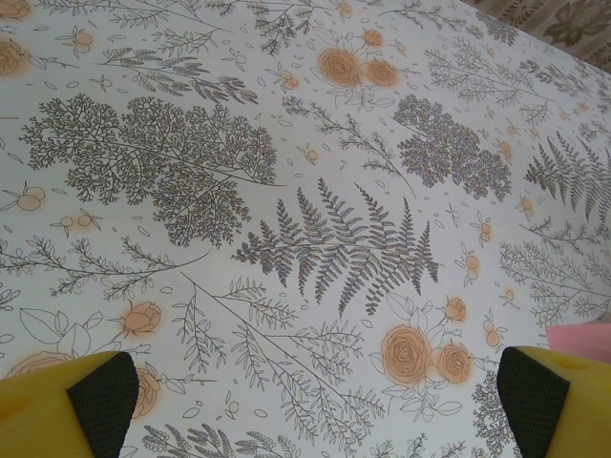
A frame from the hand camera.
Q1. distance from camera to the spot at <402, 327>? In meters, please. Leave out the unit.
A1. 0.266

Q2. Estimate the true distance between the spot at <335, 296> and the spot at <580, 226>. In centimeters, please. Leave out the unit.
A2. 27.5

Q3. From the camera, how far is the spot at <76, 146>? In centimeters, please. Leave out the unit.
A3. 23.0

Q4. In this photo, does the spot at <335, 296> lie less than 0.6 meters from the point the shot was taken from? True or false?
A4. true

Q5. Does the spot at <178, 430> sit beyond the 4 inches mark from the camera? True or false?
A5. true

